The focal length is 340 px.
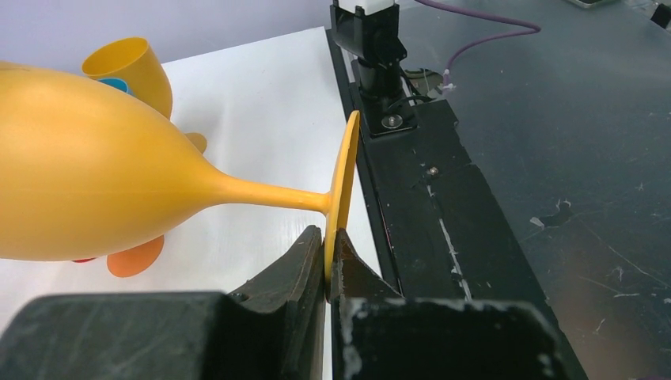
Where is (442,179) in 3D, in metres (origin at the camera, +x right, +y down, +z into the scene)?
(0.128, -0.018, 0.427)

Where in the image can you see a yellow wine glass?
(87,186)

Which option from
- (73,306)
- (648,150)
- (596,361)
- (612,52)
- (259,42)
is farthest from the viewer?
(259,42)

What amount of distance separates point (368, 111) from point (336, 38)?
11.2 centimetres

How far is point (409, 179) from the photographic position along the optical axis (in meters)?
0.436

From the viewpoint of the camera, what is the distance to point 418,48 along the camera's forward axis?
609 mm

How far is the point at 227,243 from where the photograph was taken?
42.5cm

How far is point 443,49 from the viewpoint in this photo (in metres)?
0.598

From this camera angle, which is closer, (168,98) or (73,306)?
(73,306)

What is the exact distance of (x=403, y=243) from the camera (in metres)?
0.384

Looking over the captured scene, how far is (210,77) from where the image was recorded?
663 millimetres

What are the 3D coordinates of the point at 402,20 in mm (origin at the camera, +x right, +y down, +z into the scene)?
(123, -342, 675)

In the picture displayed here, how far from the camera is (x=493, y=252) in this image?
1.184 ft

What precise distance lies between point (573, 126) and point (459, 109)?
14.7cm

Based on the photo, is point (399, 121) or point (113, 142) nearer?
point (113, 142)

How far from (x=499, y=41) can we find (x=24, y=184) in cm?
66.4

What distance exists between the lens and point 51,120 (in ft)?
0.381

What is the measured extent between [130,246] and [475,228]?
337 mm
